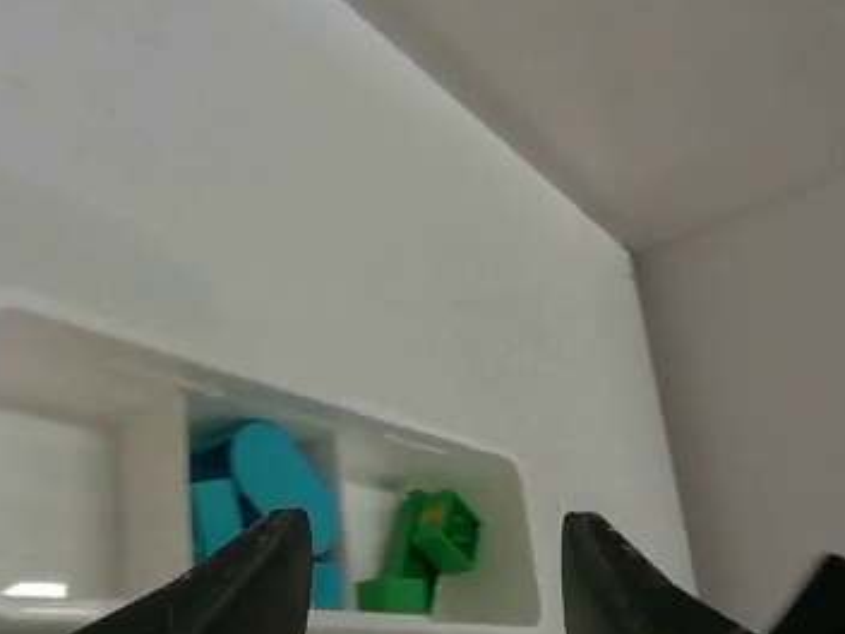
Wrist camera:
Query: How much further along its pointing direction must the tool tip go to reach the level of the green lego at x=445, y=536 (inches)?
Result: 6.9
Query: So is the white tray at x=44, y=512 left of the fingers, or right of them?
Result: left
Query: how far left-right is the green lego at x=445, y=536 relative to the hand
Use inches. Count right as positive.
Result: -0.5
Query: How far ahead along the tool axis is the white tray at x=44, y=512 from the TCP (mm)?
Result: 103
